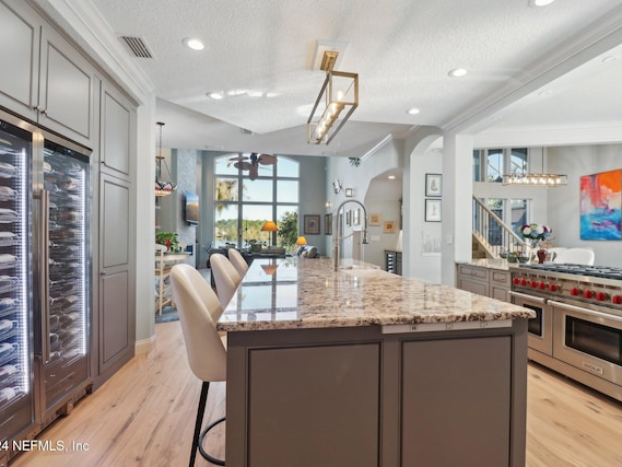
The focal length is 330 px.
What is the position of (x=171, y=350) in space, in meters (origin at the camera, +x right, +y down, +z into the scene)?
(-1.38, 1.16, 3.34)

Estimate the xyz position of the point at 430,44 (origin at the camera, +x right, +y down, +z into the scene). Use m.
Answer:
(0.84, -1.33, 2.33)

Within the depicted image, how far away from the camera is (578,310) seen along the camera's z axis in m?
2.47

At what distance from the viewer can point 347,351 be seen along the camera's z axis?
1155 millimetres

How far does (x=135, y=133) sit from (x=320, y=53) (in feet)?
6.20

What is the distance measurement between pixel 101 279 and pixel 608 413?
11.9ft

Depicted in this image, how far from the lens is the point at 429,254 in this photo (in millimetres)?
5877

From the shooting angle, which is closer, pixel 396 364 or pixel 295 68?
pixel 396 364

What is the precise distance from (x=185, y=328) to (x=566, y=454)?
2034 mm

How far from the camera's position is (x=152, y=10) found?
206 centimetres

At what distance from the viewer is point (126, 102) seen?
9.77 ft

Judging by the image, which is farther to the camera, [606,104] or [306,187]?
[306,187]

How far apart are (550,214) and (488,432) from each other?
8623 mm

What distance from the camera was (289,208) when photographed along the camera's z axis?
1330 cm

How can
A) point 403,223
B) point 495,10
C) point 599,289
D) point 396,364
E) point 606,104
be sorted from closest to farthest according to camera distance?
point 396,364
point 495,10
point 599,289
point 606,104
point 403,223

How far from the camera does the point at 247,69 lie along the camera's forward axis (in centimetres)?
278

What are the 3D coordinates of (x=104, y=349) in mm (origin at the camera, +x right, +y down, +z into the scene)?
(-1557, 875, 2562)

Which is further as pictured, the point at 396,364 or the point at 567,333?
the point at 567,333

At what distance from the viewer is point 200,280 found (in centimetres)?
166

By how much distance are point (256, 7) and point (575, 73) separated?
2339 millimetres

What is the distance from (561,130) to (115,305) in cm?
558

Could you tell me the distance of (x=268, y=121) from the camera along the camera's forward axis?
4208mm

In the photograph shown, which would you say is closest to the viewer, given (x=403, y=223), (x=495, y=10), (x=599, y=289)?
(x=495, y=10)
